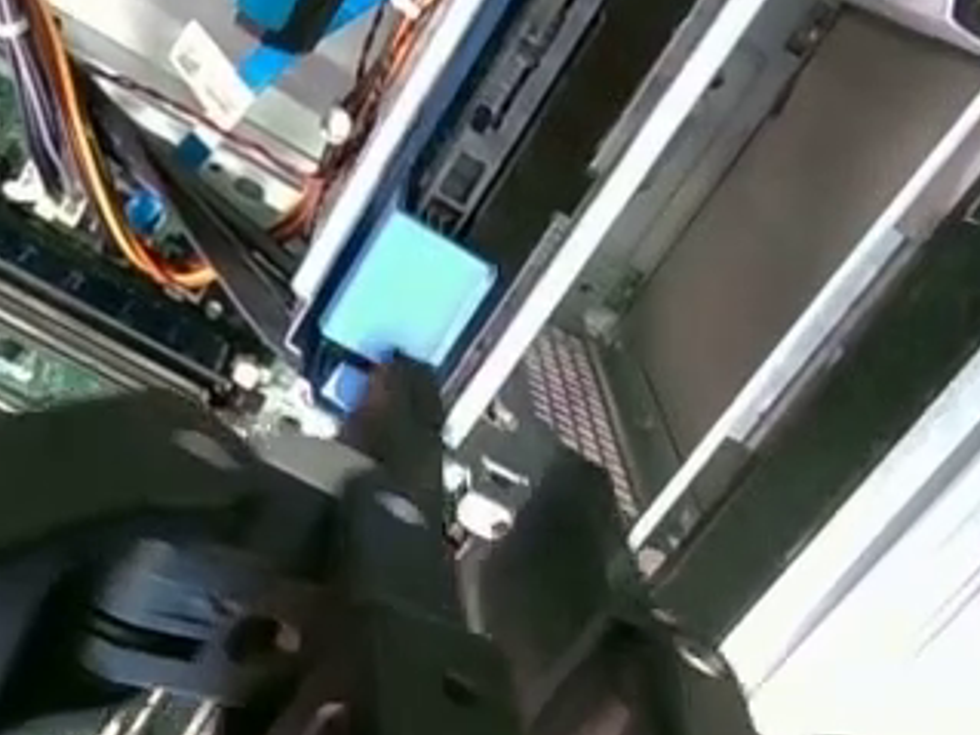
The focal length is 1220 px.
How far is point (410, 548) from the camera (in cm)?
11.5
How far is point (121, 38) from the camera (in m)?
0.344
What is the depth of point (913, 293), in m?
0.202
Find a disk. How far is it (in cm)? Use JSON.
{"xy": [400, 296], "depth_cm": 22.0}
